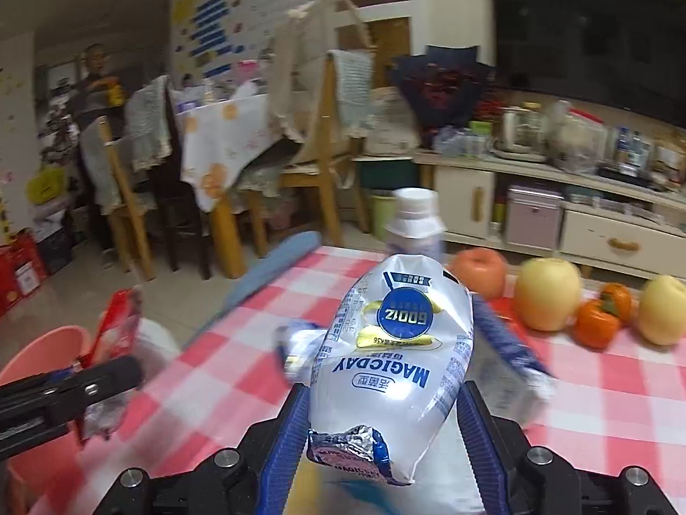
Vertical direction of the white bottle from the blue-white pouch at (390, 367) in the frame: up
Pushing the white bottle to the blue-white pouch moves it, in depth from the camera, closer
